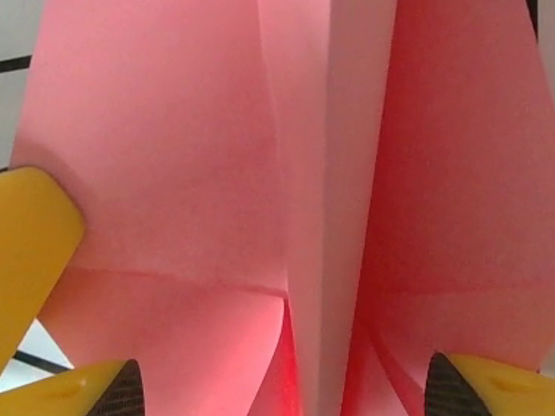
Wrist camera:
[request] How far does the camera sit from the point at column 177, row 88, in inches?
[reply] 4 in
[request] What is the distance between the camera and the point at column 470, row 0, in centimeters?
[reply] 9 cm
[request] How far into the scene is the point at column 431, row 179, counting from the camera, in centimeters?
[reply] 9 cm
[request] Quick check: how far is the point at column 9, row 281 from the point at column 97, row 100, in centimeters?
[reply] 3 cm
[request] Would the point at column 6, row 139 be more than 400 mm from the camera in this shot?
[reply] nope
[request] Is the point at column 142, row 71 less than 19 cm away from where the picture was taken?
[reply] yep
